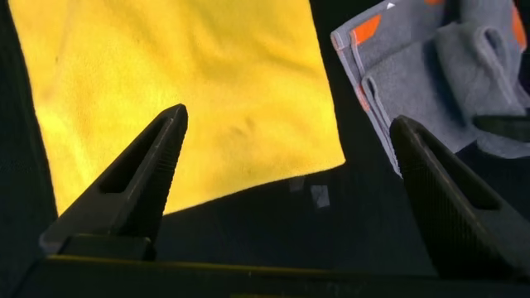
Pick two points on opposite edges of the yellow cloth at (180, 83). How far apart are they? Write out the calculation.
Physical span ≈ 26.8 cm
Endpoints: (38, 118), (319, 51)
Span in pixels = √((319 − 38)² + (118 − 51)²) = 289 px
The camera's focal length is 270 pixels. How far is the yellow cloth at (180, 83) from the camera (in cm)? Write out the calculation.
Distance from the camera = focal length × physical span / span in pixels = 270 × 26.8 / 289 = 25.0 cm
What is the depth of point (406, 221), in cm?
32.0
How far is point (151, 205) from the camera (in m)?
0.087
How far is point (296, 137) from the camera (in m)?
0.275
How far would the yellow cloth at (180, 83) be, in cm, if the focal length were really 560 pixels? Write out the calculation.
Distance from the camera = focal length × physical span / span in pixels = 560 × 26.8 / 289 = 51.9 cm
